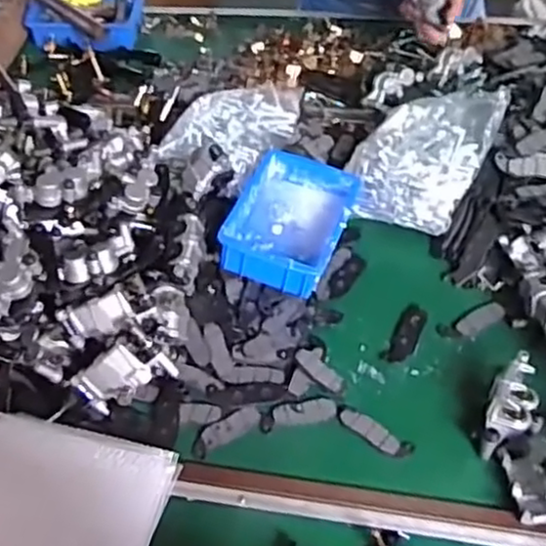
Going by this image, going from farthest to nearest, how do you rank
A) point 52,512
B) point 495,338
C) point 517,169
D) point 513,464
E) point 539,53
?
point 539,53
point 517,169
point 495,338
point 513,464
point 52,512

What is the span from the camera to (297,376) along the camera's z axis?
0.84 meters

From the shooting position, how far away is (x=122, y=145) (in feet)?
3.12

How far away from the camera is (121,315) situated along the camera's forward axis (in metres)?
0.78

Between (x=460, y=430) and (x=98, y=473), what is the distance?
40.5cm

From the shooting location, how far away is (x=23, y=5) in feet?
3.97

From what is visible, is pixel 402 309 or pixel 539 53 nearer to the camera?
pixel 402 309

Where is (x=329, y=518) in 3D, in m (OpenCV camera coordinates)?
(0.058, 0.260, 0.733)

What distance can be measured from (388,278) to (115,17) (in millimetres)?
715

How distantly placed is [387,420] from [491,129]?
1.396 ft

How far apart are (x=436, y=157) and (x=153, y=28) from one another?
610 mm

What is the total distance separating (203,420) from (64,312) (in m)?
0.20

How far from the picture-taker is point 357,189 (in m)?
0.96

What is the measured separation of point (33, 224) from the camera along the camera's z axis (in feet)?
2.67

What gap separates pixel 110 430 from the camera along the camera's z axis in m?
0.79

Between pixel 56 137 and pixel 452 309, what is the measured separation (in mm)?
547

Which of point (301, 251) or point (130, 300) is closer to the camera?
point (130, 300)

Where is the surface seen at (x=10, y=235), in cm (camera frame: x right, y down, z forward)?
(-30.4, -4.3, 77.6)

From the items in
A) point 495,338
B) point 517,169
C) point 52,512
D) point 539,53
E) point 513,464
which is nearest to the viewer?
point 52,512

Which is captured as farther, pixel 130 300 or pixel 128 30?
pixel 128 30

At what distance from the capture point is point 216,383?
2.706ft

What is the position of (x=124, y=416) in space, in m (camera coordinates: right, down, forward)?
(-0.175, 0.169, 0.795)

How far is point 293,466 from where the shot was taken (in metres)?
0.78
